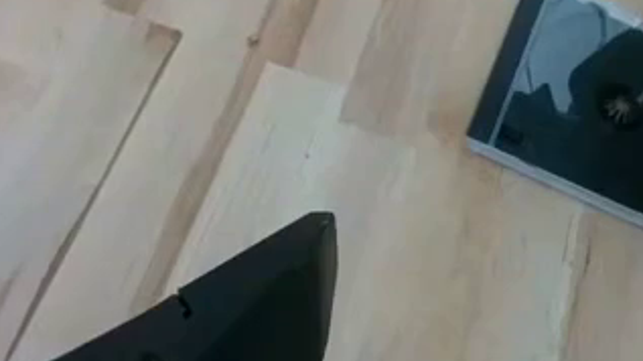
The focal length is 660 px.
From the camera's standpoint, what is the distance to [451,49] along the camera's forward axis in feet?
1.159

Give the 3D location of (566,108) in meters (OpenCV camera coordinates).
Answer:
(0.135, -0.039, 0.343)

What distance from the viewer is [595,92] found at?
1.141 ft

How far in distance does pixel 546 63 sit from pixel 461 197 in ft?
0.319

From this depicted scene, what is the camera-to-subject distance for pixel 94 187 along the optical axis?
0.315m

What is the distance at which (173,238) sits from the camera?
1.013 feet

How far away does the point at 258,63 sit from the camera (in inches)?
13.48

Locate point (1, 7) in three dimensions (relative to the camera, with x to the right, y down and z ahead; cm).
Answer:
(-15.2, -8.5, 34.3)

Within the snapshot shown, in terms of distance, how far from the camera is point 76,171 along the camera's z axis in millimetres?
317

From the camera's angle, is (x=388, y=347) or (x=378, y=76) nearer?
(x=388, y=347)

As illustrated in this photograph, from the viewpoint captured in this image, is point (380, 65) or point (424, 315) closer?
point (424, 315)

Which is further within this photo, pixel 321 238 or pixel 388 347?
pixel 388 347

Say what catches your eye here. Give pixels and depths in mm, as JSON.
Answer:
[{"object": "grey case", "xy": [609, 98], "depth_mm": 347}]

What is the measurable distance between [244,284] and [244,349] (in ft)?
0.033

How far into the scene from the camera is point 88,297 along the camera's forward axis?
29.9cm

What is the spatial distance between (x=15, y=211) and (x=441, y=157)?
7.55 inches

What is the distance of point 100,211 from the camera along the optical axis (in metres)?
0.311

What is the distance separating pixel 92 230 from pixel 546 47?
0.248 meters
